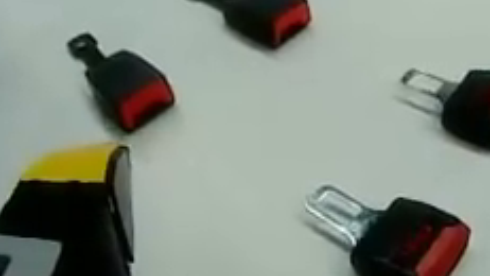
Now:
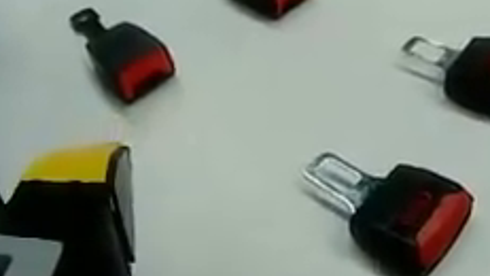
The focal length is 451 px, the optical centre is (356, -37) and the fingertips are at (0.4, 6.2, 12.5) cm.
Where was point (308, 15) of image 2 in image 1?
[306, 45]
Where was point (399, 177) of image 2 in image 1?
[399, 210]
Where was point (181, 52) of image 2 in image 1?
[180, 81]
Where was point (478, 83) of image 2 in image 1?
[475, 115]
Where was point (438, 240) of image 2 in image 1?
[436, 272]
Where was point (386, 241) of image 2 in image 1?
[386, 272]
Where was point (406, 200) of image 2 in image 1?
[406, 233]
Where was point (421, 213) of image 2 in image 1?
[420, 245]
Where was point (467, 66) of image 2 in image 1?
[464, 98]
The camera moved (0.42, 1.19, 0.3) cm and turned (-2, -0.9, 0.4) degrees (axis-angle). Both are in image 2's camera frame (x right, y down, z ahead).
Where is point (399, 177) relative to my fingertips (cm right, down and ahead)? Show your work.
Match in image 1: (399, 210)
Lens distortion: too large to triangulate
Depth by eye ≈ 20.7 cm
Right of the camera ≈ 2.2 cm
Down from the camera ≈ 10.7 cm
Offset = (right, down, depth) - fingertips = (2.2, 10.7, 20.7) - (0.4, 6.2, 12.5) = (1.8, 4.5, 8.2) cm
Would the fingertips close on that exact spot? no
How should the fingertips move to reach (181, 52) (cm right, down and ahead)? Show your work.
Match in image 1: (180, 81)
Lens distortion: too large to triangulate
Depth by eye ≈ 34.4 cm
Right of the camera ≈ -14.3 cm
Down from the camera ≈ 7.2 cm
Offset = (right, down, depth) - fingertips = (-14.3, 7.2, 34.4) - (0.4, 6.2, 12.5) = (-14.7, 1.0, 21.9) cm
Would the fingertips close on that exact spot? no
